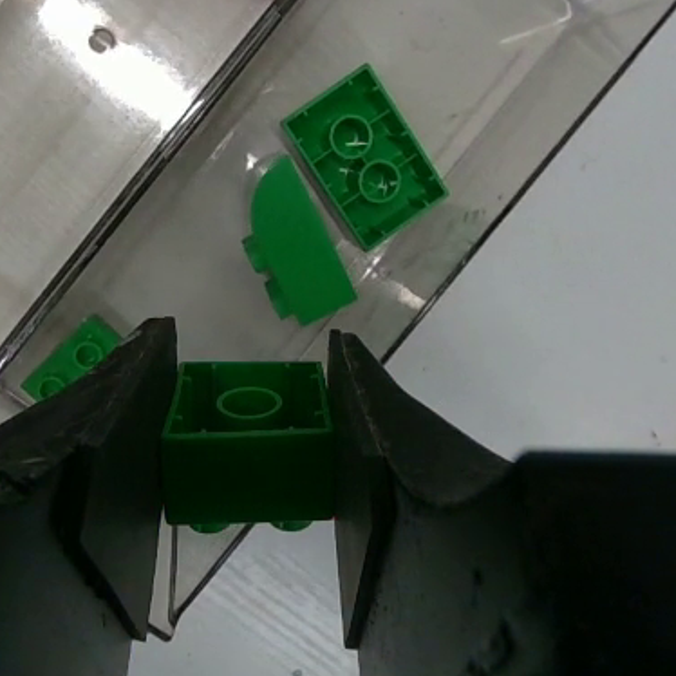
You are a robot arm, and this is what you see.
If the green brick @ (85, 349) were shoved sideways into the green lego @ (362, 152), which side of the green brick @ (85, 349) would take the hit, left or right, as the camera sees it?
right
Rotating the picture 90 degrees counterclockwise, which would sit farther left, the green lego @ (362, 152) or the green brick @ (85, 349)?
the green lego
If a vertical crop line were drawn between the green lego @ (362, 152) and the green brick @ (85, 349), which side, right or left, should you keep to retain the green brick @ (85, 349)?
left
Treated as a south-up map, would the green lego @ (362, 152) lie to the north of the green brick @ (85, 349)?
no
